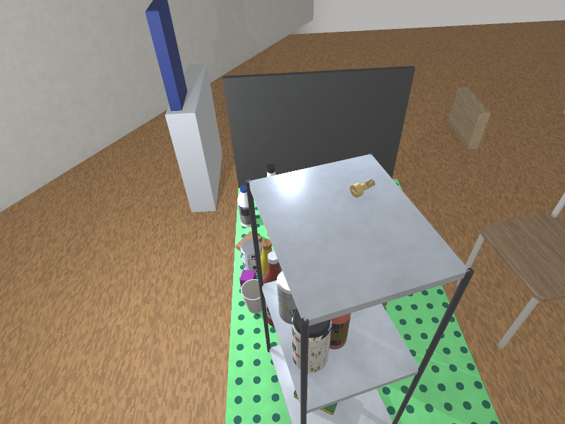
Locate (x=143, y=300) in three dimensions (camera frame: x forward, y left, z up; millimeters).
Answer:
(2184, 791, -505)

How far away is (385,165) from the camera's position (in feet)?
5.75

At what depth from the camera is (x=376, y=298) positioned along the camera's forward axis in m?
0.51

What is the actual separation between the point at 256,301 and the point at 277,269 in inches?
7.53

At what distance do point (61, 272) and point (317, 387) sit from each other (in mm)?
2154

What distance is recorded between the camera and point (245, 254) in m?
1.27

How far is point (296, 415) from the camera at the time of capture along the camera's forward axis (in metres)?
0.99

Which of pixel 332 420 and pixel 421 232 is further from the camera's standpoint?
pixel 332 420

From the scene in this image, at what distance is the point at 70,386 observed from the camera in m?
1.84

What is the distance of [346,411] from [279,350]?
0.24m

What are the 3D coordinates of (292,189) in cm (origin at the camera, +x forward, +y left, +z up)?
(67.2, -1.8, 4.0)

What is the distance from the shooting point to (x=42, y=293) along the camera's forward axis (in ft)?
7.36

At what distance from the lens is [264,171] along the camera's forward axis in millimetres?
1742

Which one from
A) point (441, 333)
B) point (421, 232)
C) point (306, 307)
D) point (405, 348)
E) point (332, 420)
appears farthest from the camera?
point (332, 420)

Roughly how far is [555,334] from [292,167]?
159.1 cm

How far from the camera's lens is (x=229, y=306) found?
213.8 centimetres

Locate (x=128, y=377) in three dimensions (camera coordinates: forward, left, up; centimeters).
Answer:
(186.7, 74.8, -80.6)

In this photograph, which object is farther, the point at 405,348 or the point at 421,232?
the point at 405,348

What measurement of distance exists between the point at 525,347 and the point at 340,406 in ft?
4.59

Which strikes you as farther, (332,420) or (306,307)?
(332,420)

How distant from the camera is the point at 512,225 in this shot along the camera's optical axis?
1881mm

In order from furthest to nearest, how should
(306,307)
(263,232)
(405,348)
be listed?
(263,232) → (405,348) → (306,307)

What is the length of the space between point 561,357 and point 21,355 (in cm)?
270.1
